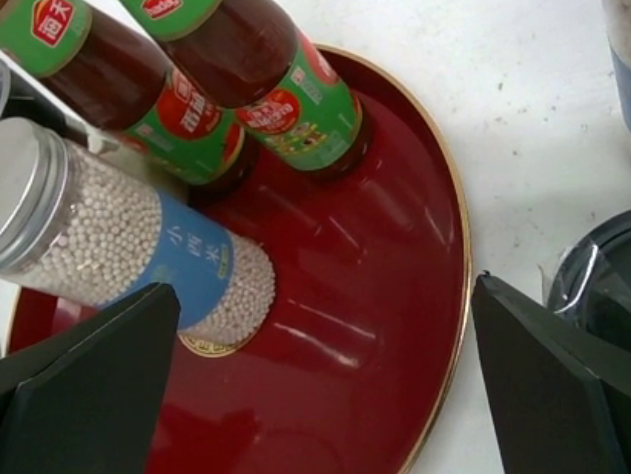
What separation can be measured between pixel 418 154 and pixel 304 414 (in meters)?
0.142

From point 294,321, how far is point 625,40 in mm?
204

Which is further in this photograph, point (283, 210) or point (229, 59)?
point (283, 210)

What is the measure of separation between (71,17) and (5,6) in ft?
0.087

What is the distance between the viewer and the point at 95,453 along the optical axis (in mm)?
105

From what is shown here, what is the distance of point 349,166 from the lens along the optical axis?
32.5cm

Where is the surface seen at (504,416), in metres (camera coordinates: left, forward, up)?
(-0.039, 0.122, -0.037)

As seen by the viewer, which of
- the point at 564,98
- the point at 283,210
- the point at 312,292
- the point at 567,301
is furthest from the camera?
the point at 283,210

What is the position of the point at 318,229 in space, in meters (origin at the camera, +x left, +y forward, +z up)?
(-0.002, 0.328, 0.004)

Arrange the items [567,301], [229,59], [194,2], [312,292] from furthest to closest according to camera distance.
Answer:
1. [312,292]
2. [229,59]
3. [194,2]
4. [567,301]

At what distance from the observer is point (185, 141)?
325mm

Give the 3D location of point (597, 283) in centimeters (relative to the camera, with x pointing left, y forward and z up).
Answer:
(-7.1, 14.8, -1.2)

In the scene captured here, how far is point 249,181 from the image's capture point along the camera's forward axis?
36.6 cm

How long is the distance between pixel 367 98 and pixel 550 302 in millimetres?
209

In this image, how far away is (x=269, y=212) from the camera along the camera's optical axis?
350 millimetres

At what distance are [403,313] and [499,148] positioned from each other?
9.5 centimetres

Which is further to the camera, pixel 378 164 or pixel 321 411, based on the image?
pixel 378 164

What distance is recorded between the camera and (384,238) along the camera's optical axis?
1.003 feet

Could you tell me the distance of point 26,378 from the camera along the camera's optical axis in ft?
0.294

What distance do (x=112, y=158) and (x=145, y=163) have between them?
0.059 ft

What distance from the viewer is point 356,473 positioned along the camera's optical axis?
270 mm

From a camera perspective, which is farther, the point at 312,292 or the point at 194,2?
the point at 312,292

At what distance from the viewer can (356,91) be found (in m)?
0.341
